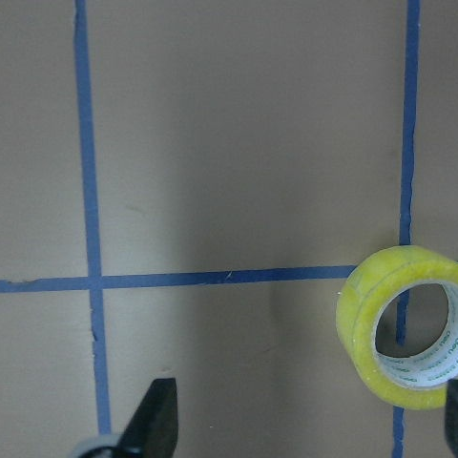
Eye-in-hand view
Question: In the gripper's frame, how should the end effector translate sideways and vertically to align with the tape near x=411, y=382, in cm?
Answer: 8.8 centimeters right / 7.3 centimeters down

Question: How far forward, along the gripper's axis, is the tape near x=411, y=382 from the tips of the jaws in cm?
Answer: 16.0 centimeters

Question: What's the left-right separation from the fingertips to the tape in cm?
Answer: 8.8 centimeters right

